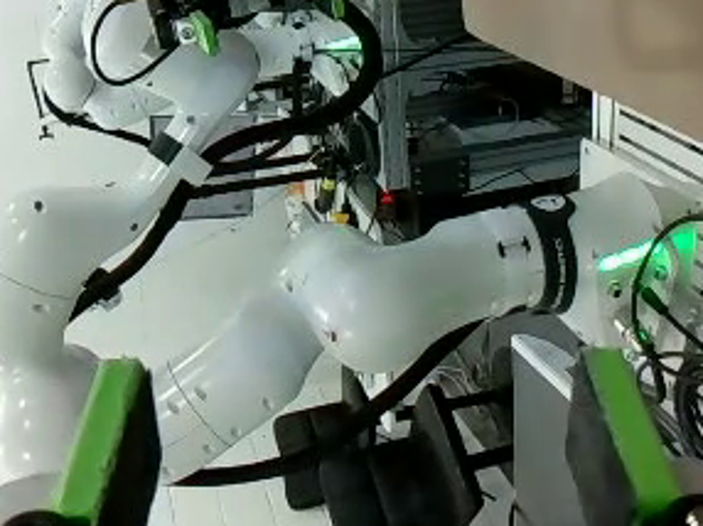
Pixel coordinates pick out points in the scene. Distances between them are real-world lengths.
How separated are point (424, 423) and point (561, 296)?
1.852 m

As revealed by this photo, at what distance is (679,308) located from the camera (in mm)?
912

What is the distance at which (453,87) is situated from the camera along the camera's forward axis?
7.771 ft

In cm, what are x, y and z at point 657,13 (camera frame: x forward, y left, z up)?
(64.3, -23.8, 18.8)

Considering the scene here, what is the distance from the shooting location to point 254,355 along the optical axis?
33.36 inches

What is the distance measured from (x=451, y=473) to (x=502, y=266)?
5.769ft

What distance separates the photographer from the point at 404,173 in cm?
202.8

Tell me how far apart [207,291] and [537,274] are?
112.89 inches

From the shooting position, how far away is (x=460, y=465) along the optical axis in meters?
2.502

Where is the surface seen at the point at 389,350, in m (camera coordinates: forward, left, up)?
(0.819, -0.035, -0.081)

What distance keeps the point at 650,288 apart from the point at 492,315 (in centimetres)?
17.3

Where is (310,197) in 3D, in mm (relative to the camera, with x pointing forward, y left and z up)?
(2581, 117, 188)

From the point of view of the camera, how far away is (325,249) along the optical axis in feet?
2.870

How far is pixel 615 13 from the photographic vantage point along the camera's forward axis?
699 mm

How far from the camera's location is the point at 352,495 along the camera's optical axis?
8.812ft

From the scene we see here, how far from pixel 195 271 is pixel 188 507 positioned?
3.392ft

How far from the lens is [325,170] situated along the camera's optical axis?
7.605 ft

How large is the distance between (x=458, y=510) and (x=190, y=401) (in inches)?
71.45
